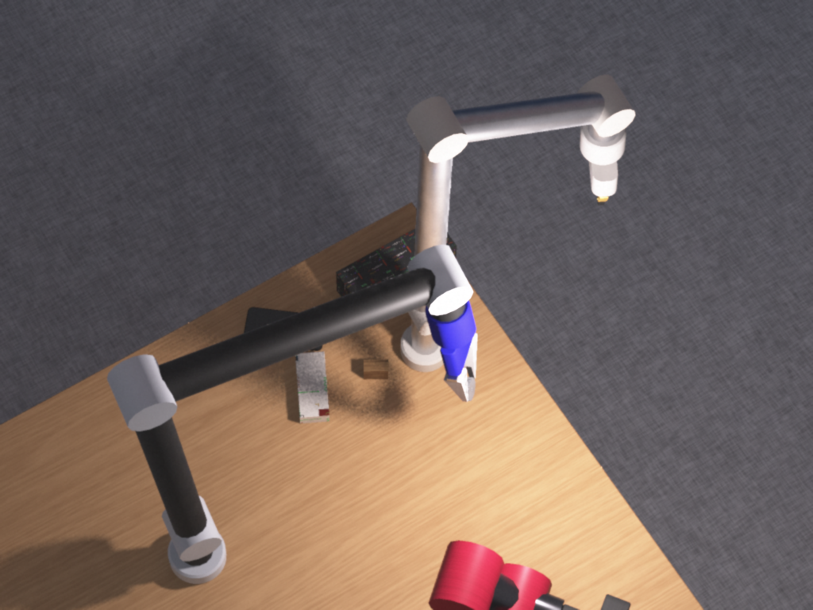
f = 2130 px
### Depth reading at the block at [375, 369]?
12.1 feet.

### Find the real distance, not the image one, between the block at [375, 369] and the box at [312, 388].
0.4 feet.

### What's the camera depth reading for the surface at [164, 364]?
9.7 feet.

